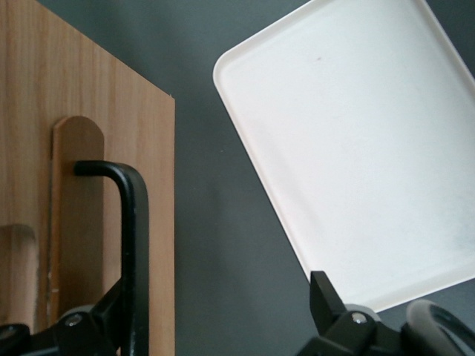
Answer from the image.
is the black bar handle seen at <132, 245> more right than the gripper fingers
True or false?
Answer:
False
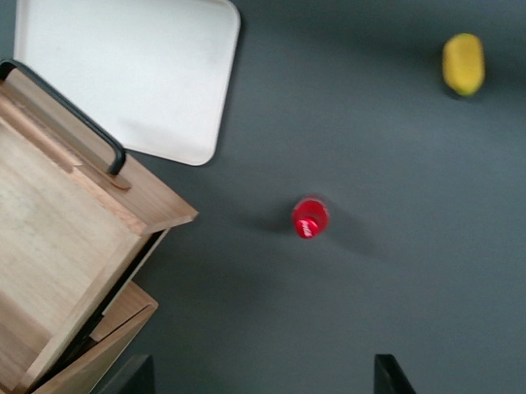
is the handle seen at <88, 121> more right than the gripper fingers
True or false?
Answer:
False
